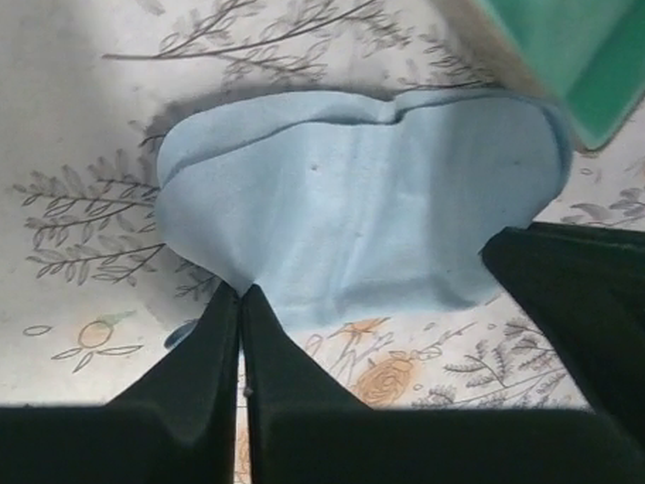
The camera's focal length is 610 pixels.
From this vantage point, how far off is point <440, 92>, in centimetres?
About 17.0 centimetres.
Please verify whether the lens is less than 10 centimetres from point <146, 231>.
No.
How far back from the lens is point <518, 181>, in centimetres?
About 17.6 centimetres.
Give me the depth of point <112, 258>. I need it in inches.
About 5.5 inches.
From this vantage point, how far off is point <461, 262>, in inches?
About 7.6 inches.
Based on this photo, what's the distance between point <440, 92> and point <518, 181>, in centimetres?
About 3.3 centimetres.
